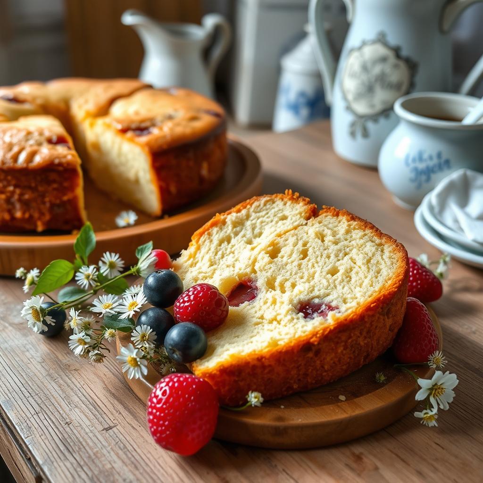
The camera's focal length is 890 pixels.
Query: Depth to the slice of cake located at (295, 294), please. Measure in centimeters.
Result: About 46 centimeters from the camera.
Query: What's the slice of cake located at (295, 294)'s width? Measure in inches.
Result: About 4 inches, judging by the image.
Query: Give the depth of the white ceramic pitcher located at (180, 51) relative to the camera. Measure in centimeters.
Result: Approximately 98 centimeters.
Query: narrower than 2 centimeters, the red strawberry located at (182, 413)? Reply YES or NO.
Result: NO
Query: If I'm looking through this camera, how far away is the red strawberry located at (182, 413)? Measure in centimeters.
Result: The red strawberry located at (182, 413) sits about 41 centimeters away.
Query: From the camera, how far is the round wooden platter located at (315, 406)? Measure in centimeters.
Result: I'd say 44 centimeters.
